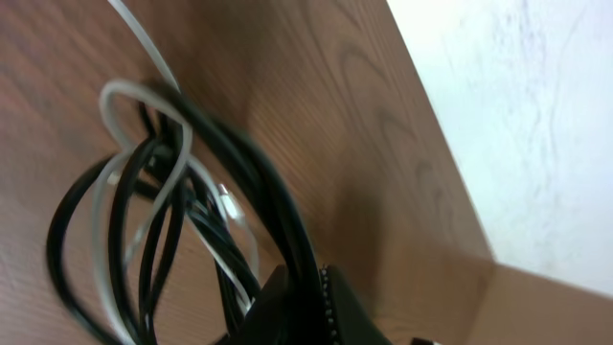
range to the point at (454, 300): 0.693 m.
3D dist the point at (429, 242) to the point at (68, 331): 0.524 m.
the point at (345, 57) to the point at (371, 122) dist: 0.091 m.
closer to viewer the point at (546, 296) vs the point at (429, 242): The point at (429, 242).
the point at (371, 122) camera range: 0.402 m.
